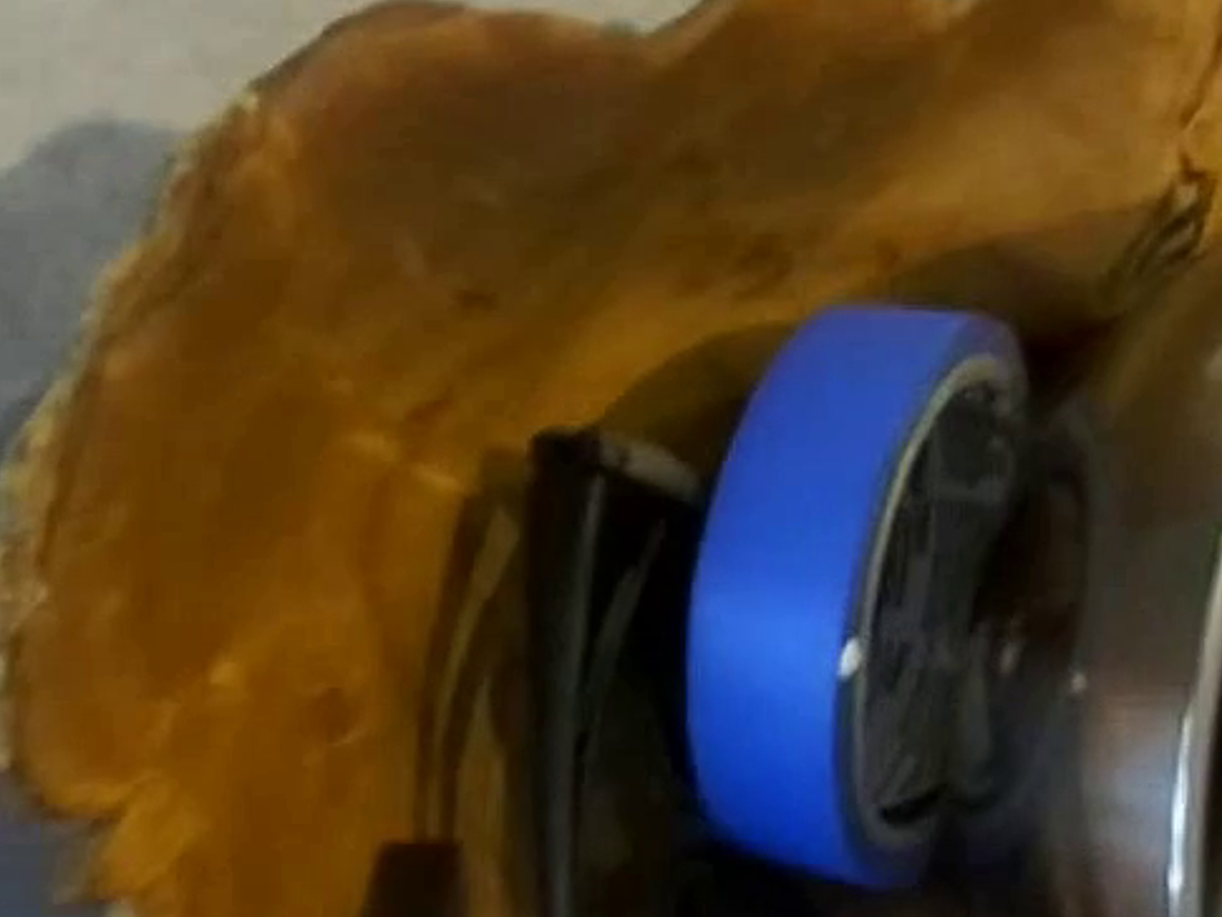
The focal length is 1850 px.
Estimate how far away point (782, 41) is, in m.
0.26
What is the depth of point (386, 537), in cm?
27.1
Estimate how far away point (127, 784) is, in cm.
22.4
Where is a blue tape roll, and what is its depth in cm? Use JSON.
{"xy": [867, 371], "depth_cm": 28.2}
